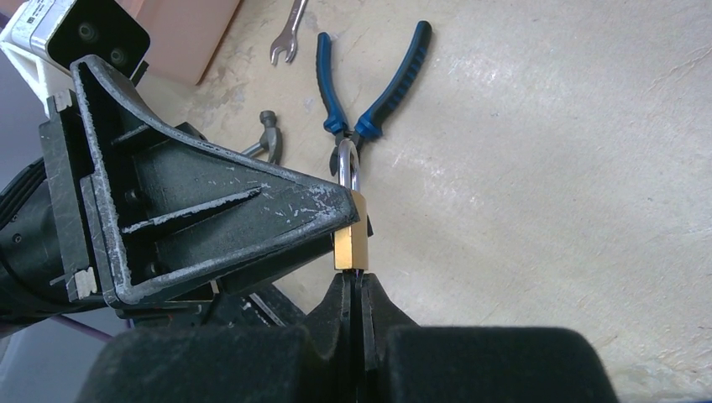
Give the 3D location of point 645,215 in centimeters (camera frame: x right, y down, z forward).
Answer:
(18.1, 0.6, 23.1)

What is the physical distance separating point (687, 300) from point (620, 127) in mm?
115

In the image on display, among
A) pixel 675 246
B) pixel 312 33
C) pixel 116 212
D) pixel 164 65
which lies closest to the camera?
pixel 116 212

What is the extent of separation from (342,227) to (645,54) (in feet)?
0.814

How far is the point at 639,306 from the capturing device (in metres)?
0.227

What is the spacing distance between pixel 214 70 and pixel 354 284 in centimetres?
43.5

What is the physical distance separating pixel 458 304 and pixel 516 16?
230mm

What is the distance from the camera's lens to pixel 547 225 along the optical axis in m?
0.258

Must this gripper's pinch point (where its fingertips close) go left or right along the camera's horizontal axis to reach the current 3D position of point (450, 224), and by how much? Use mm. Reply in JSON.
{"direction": "right", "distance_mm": 72}

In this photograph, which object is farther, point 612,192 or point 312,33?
point 312,33

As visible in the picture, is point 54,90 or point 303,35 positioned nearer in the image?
point 54,90

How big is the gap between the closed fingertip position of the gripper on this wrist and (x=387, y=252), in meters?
0.170

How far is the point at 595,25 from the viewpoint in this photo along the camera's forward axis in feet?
0.841

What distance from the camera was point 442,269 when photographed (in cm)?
29.1

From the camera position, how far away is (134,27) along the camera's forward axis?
0.611 feet

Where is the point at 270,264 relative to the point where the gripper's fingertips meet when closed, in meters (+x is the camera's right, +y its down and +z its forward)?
(-0.041, 0.001, 0.024)

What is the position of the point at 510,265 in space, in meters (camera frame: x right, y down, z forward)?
(0.109, 0.043, 0.267)

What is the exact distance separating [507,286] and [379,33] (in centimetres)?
25.3

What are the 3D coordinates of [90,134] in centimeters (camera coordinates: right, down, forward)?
(-10.0, -2.6, 13.2)

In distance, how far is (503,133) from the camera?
280 millimetres

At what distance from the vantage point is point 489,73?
0.290 m

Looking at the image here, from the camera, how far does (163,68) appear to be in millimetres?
417

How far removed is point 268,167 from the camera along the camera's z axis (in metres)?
0.137

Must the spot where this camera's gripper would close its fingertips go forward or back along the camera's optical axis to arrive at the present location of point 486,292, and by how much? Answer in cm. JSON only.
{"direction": "forward", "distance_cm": 12.5}

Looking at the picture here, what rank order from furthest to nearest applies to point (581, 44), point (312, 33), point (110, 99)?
1. point (312, 33)
2. point (581, 44)
3. point (110, 99)
